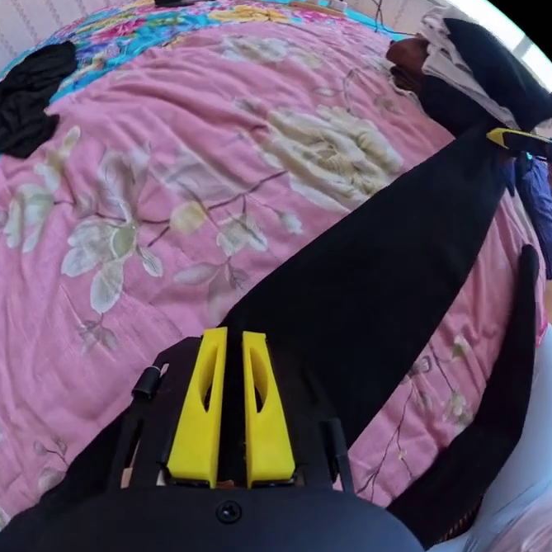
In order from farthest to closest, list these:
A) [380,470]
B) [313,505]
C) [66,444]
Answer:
[380,470]
[66,444]
[313,505]

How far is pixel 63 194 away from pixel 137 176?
0.093 m

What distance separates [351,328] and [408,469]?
178 mm

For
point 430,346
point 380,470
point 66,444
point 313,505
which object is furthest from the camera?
point 430,346

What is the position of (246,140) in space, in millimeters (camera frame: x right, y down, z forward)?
(-27, -152, 242)

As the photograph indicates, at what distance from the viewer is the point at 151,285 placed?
0.595ft

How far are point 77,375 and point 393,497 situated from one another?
35.2 centimetres

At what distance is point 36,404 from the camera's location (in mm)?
116

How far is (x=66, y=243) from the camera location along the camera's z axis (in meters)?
0.174

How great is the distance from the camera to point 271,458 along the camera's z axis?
54 millimetres

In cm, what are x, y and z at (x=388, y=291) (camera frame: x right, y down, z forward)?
(11.1, 1.1, 21.9)

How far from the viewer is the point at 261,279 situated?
0.669 ft

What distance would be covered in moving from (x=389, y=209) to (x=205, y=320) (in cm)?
22.7

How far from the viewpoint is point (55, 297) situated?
0.510 ft

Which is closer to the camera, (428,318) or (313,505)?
(313,505)

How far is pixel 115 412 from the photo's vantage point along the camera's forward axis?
13.8 cm

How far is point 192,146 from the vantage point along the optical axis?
0.744 feet

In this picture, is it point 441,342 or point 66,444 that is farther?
point 441,342

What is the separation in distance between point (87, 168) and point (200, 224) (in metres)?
0.157

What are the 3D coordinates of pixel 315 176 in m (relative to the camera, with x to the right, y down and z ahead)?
(0.044, -0.106, 0.243)

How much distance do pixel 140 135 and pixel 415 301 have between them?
34.6 cm

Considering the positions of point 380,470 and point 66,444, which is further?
point 380,470

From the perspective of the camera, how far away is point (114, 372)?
0.150 meters
